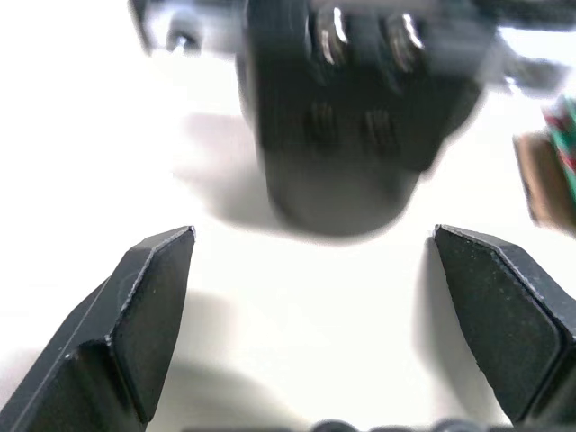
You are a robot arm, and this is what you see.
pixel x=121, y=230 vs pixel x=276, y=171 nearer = pixel x=276, y=171
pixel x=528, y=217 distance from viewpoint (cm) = 10.3
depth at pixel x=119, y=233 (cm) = 10.4
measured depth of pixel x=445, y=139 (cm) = 6.8
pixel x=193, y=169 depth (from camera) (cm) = 11.7
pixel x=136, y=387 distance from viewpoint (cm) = 6.4
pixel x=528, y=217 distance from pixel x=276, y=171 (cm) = 7.7
